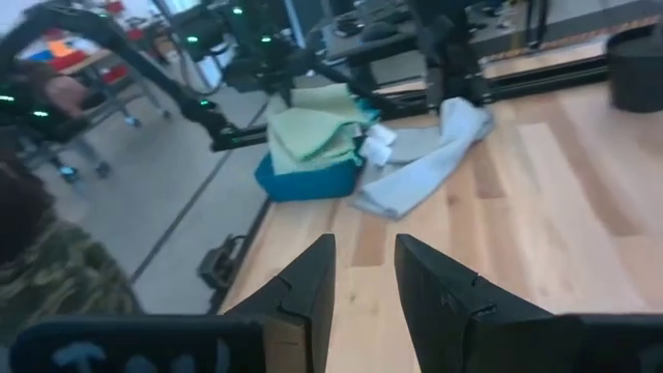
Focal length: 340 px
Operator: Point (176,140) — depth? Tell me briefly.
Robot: Looking through the camera, point (176,140) is about 368.1 centimetres away.
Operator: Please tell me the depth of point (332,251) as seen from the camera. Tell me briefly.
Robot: In this image, the depth of point (332,251) is roughly 9.2 centimetres.
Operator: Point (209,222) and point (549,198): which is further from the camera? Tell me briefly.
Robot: Of point (209,222) and point (549,198), the camera is farther from point (209,222).
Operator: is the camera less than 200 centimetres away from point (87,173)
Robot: No.
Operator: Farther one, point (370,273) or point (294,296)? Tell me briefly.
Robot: Measured from the camera, the farther of point (370,273) and point (294,296) is point (370,273).
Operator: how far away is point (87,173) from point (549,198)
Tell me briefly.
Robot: In the real scene, point (549,198) and point (87,173) are separated by 441.3 centimetres, point to point.
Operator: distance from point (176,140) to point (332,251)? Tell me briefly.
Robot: Measured point to point, point (176,140) and point (332,251) are 401.3 centimetres apart.
